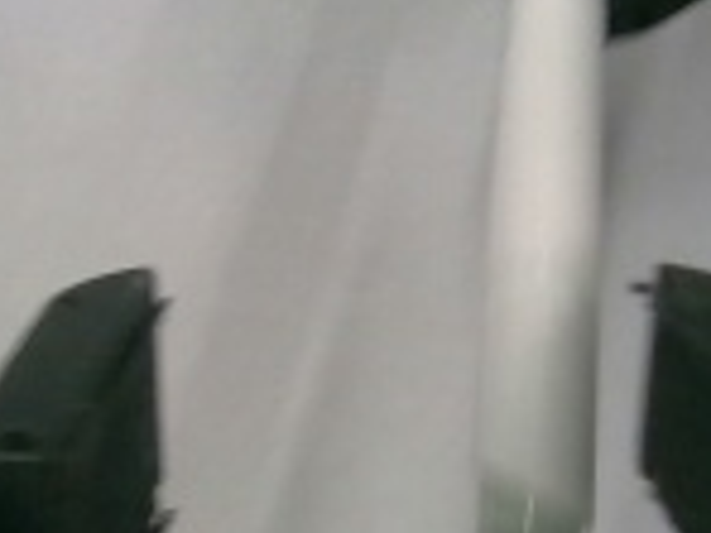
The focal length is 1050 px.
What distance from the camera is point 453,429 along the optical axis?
17.2cm

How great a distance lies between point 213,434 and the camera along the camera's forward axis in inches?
6.71

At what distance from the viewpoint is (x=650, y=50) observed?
193 millimetres

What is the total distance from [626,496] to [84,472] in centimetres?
11.5

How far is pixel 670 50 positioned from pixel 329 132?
6.4 cm

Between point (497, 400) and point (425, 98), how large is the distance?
0.082 meters

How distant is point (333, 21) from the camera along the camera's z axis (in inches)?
7.63

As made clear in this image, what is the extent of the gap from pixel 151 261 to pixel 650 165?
8.9 centimetres

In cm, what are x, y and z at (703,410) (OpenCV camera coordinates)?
(2.9, 1.2, 8.8)

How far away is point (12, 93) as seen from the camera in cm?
18.8

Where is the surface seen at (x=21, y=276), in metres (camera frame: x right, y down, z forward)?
(-0.058, 0.002, 0.178)

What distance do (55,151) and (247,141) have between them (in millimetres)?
35

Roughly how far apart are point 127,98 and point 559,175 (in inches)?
3.59

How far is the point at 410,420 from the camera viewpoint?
0.172 m

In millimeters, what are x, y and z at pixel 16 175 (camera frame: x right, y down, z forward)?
(-61, -16, 183)

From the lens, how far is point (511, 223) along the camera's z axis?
12.8cm

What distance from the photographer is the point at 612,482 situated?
0.556 feet

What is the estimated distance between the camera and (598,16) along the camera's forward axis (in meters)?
0.138
